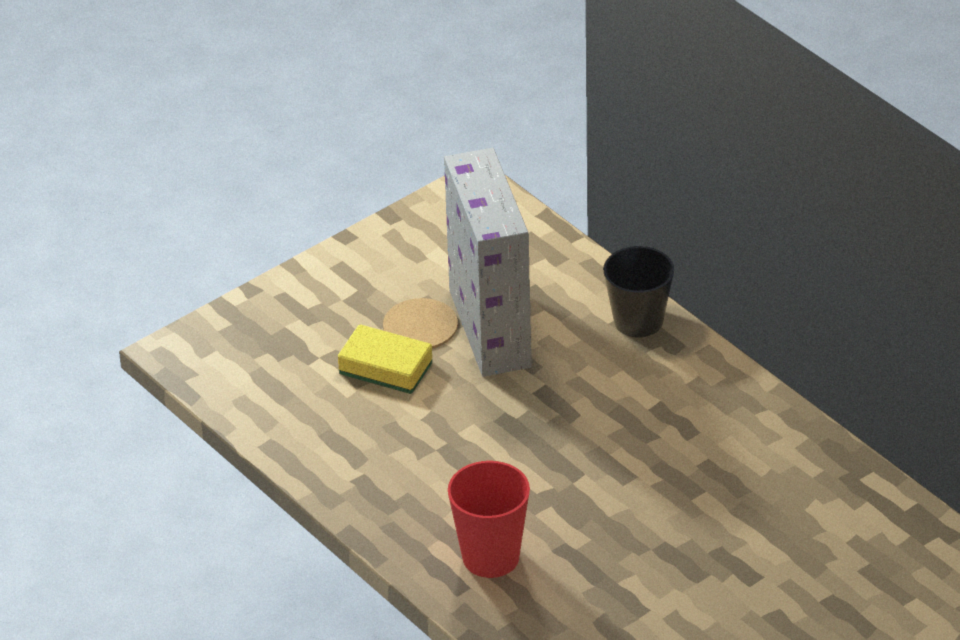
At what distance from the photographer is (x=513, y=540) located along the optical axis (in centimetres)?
404.2

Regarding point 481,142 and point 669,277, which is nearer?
point 669,277

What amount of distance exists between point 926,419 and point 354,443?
0.687 meters

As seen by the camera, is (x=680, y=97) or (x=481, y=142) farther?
(x=481, y=142)

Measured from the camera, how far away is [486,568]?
4.063 m

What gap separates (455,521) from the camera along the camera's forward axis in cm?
403.9

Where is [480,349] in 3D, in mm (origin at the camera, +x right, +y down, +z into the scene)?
(1, 33, 4291)

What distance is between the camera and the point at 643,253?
14.295 ft

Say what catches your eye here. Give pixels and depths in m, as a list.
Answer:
- cup (638, 289): 4.384 m

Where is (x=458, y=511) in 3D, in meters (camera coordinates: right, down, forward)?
(-0.023, 0.202, 4.011)

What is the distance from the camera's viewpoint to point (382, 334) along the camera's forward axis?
14.199 feet

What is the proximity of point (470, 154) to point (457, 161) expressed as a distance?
1.9 cm

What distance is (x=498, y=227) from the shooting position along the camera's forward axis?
4.196 metres

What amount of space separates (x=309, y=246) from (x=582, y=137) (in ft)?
1.541

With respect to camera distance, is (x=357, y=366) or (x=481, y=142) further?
(x=481, y=142)

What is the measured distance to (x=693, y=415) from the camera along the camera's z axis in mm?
4257

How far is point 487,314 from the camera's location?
4253mm

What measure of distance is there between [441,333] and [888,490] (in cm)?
55.8
